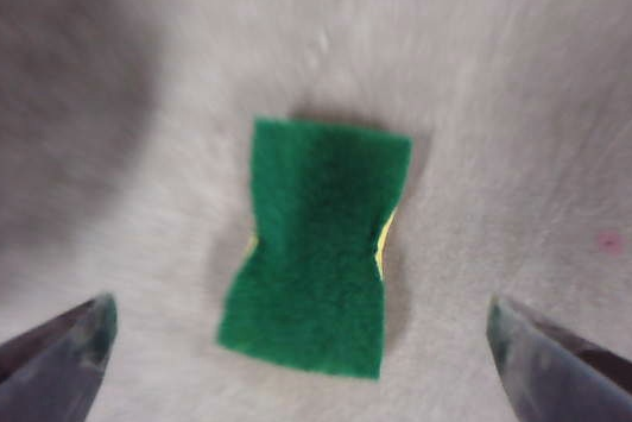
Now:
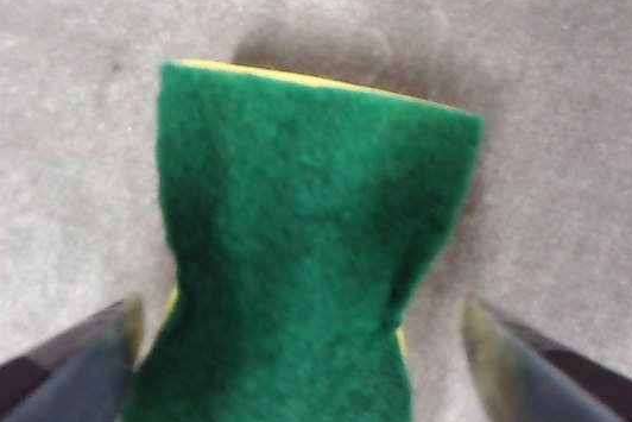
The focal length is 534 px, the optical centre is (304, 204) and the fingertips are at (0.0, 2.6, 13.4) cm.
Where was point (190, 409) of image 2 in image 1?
[263, 292]
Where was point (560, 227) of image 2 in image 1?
[471, 209]
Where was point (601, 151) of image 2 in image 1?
[492, 167]
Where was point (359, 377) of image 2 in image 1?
[354, 275]
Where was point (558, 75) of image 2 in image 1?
[463, 126]
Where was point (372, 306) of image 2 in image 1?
[360, 238]
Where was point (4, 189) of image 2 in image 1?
[155, 198]
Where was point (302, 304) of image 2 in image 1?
[323, 231]
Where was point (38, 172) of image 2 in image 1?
[174, 187]
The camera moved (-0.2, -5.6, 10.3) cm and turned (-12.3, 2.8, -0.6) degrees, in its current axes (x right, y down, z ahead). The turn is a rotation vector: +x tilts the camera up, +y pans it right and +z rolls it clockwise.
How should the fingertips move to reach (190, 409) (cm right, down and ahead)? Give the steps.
Match in image 1: (263, 292)
Lens distortion: small
With the camera's turn undone = (263, 292) rotated by (12.3, -2.8, 0.6) degrees = (237, 176)
Parallax in y = 176 - 409 = -233 px
Pixels from centre = 176 - 204 = -28 px
Depth = (focal length * move down - pixels from centre * move ahead) / parallax = (534 * (-5.6) - (-28) * 10.3) / (-233) = (-2990.4 - (-288.4)) / (-233) = -2702 / (-233) = 11.6 cm
Right of the camera = (x - centre x) * depth / focal length = (190 - 304) * 11.6 / 534 = -2.5 cm
Down from the camera = (y - centre y) * depth / focal length = (409 - 204) * 11.6 / 534 = 4.5 cm
Offset = (right, down, depth) - fingertips = (-2.5, 4.5, 11.6) - (0.0, 2.6, 13.4) = (-2.5, 1.9, -1.8) cm
Would the fingertips close on that exact spot? maybe
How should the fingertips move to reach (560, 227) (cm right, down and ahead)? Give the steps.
Match in image 1: (471, 209)
Lens distortion: small
With the camera's turn undone = (471, 209) rotated by (12.3, -2.8, 0.6) degrees = (446, 95)
Parallax in y = 95 - 227 = -132 px
Pixels from centre = 95 - 204 = -109 px
Depth = (focal length * move down - pixels from centre * move ahead) / parallax = (534 * (-5.6) - (-109) * 10.3) / (-132) = (-2990.4 - (-1122.7)) / (-132) = -1867.7 / (-132) = 14.1 cm
Right of the camera = (x - centre x) * depth / focal length = (560 - 304) * 14.1 / 534 = 6.8 cm
Down from the camera = (y - centre y) * depth / focal length = (227 - 204) * 14.1 / 534 = 0.6 cm
Offset = (right, down, depth) - fingertips = (6.8, 0.6, 14.1) - (0.0, 2.6, 13.4) = (6.8, -2.0, 0.7) cm
Would the fingertips close on that exact spot? no
